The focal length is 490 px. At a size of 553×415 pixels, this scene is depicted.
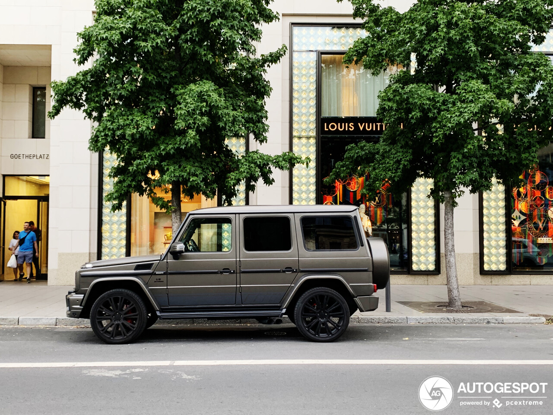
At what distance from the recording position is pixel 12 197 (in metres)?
15.8

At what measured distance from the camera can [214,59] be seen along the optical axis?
383 inches

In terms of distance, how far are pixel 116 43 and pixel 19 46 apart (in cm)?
724

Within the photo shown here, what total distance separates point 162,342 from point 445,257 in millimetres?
6233

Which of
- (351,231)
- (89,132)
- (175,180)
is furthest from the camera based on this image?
(89,132)

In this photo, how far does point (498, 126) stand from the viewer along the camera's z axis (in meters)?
14.8

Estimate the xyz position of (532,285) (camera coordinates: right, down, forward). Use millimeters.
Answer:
(7583, 2319, 14500)

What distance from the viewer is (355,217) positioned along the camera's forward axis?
298 inches

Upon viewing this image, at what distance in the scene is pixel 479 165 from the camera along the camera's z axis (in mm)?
10125

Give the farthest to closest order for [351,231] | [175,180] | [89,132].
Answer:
[89,132], [175,180], [351,231]

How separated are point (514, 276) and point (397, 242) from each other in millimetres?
3673

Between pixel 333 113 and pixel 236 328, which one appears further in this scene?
pixel 333 113

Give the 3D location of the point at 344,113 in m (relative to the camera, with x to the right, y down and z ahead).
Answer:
(2.08, -2.87, 14.95)

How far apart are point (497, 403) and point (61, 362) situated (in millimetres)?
5068

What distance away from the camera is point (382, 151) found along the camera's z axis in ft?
35.1

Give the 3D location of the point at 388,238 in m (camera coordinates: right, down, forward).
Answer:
(3.34, 0.92, 14.65)

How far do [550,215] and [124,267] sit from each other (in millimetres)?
12891

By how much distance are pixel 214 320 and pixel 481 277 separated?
29.8ft

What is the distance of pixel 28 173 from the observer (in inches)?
611

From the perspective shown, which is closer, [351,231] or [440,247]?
[351,231]

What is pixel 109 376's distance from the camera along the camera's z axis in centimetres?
555

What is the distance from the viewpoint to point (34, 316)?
9109mm

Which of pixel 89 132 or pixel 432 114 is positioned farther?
pixel 89 132
